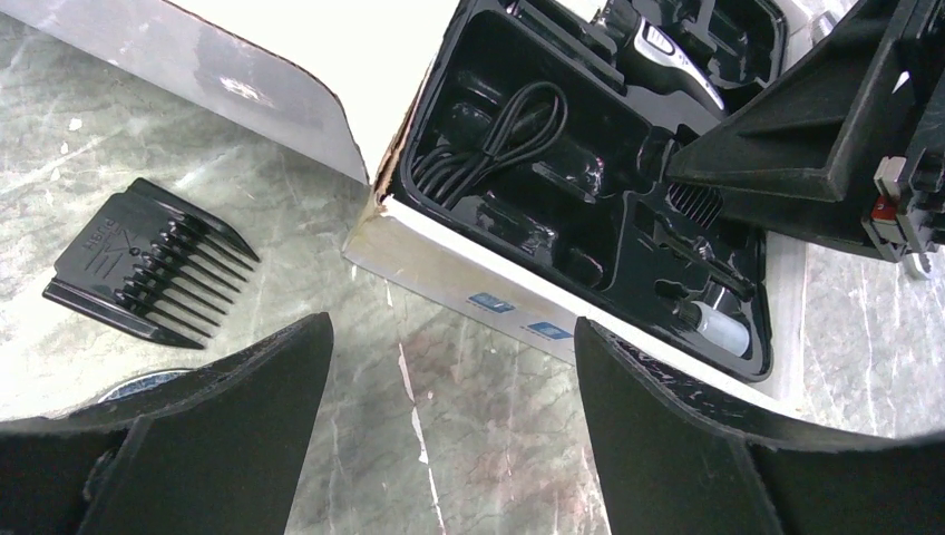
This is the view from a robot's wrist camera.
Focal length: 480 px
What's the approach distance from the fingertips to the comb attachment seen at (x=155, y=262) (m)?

Something like 0.025 m.

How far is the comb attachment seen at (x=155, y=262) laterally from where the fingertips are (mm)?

Best guess: 103 mm to the left.

